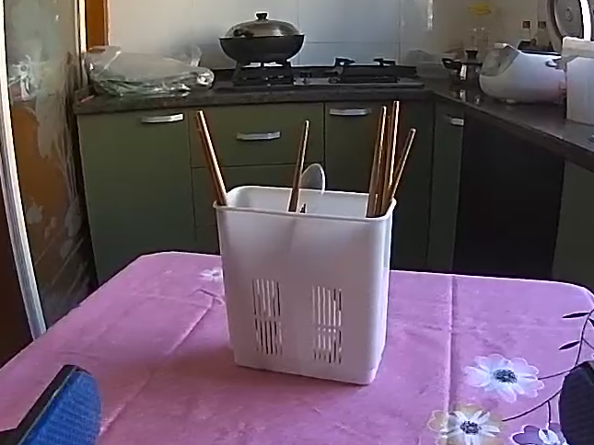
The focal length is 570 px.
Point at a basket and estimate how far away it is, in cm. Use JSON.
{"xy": [305, 277], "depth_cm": 45.7}
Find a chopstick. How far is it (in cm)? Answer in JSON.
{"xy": [223, 202], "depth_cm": 46.1}
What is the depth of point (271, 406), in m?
0.455
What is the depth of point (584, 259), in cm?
109.5
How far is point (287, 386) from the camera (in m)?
0.484
